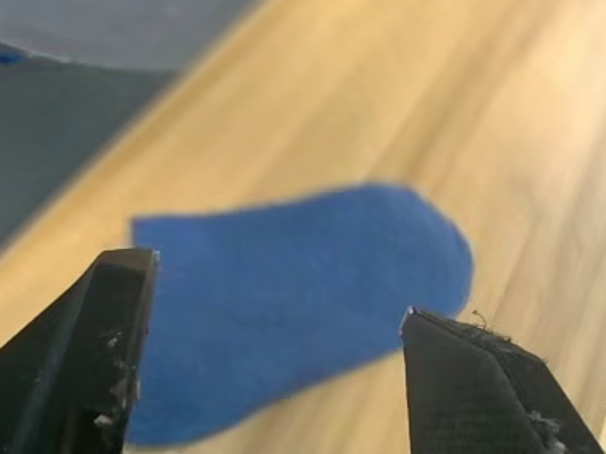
the spot at column 419, row 42 vs the spot at column 490, row 357 farther: the spot at column 419, row 42
the spot at column 383, row 163 depth value: 0.342 metres
viewer distance to the spot at column 469, row 84: 0.387 metres
